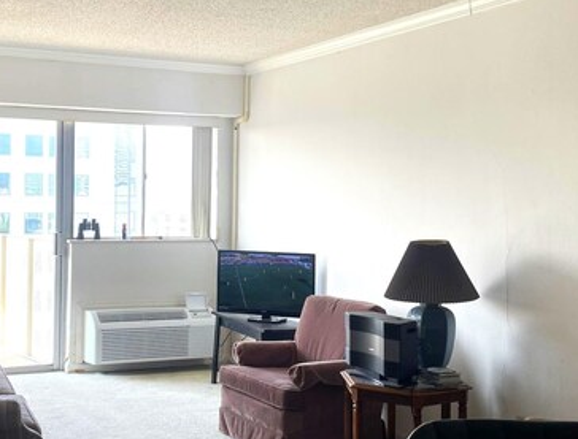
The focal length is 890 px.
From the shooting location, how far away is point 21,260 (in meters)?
7.14

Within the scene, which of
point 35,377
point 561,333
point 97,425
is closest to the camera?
point 561,333

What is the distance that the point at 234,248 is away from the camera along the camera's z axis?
307 inches

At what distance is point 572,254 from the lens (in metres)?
4.32

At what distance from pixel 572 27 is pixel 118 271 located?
14.2ft

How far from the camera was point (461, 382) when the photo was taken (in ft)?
15.1

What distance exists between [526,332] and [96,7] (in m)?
3.08

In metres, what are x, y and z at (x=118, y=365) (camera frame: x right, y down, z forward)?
(-1.41, 1.21, 7.27)

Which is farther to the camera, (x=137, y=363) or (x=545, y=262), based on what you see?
(x=137, y=363)

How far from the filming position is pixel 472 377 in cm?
494

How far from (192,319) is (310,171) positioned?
178 centimetres

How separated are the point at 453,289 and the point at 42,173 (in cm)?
397

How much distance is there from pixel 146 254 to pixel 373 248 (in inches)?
96.9

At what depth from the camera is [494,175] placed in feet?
15.8

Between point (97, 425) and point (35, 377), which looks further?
point (35, 377)

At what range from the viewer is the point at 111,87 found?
7119 millimetres

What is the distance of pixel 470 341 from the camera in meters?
4.95

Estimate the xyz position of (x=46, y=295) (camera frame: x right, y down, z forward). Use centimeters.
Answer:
(-200, 63, 726)

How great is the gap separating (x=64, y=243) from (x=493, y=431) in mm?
6072

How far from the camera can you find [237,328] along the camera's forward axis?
6492 millimetres

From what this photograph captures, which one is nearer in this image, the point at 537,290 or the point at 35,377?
the point at 537,290

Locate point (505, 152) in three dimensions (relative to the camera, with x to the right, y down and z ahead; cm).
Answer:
(115, -35, 476)

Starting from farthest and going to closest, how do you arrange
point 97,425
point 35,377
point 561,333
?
point 35,377 > point 97,425 > point 561,333
